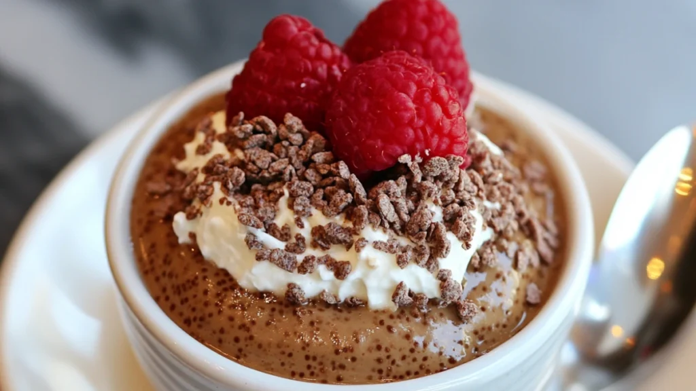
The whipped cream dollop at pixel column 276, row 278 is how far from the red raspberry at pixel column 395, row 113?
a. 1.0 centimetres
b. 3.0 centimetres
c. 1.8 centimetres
b
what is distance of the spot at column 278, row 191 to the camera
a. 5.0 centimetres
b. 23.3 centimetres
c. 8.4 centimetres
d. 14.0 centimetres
d
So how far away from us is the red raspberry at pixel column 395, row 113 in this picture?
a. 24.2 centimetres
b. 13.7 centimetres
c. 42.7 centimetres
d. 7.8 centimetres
b
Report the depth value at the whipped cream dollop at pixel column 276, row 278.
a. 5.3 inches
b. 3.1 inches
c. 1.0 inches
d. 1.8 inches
a
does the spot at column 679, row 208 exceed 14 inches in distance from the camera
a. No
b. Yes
a
